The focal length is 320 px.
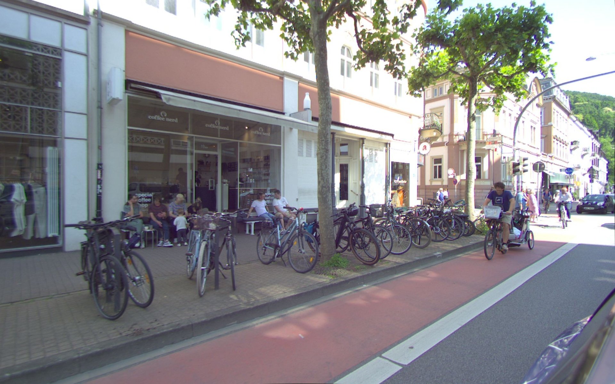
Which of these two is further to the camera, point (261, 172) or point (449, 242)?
point (261, 172)

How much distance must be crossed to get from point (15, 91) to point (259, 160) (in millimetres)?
8457

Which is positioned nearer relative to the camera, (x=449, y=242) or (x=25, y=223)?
(x=25, y=223)

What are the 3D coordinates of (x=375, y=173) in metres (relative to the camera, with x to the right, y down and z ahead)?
(3.71, -0.72, 16.33)

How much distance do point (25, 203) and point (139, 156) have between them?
6.75 meters

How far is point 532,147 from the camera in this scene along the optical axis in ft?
122

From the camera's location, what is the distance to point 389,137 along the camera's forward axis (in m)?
16.3

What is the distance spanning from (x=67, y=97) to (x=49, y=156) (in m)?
1.37

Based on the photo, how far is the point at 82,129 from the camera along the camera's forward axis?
7515mm

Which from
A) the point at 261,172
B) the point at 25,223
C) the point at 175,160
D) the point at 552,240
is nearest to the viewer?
the point at 25,223

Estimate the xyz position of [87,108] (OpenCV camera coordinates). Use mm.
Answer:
(-5127, -1842, 7565)

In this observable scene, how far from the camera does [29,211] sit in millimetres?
7046

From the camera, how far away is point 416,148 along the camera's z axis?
18.5 metres

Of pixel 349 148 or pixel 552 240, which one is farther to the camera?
pixel 349 148

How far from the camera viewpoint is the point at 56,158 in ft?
24.2

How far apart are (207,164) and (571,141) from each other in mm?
63193

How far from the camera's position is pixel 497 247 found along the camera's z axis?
739 cm

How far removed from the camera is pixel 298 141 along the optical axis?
40.3 ft

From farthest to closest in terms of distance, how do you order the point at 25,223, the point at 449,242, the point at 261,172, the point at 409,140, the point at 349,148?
the point at 409,140
the point at 349,148
the point at 261,172
the point at 449,242
the point at 25,223

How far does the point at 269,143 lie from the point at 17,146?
520 inches

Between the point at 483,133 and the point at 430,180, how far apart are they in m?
6.23

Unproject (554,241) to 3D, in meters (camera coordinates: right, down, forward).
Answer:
(7.66, 1.55, 9.68)

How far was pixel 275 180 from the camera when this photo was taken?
40.1 ft
